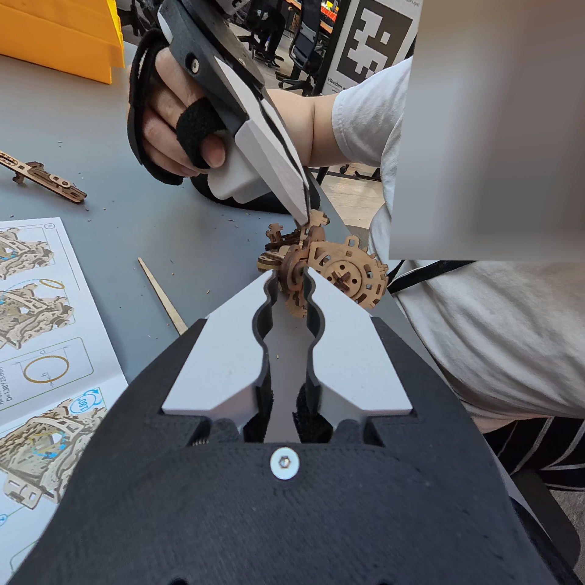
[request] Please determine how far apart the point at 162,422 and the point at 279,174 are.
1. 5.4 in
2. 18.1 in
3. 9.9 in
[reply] 1
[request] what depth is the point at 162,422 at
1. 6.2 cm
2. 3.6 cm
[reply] 1
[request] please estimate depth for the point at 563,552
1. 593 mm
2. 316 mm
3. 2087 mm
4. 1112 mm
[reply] 2
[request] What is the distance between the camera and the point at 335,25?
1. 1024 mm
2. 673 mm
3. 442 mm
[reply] 2
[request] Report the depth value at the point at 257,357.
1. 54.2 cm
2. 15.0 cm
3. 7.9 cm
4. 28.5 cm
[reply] 3
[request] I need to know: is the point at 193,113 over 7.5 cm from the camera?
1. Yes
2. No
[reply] 1
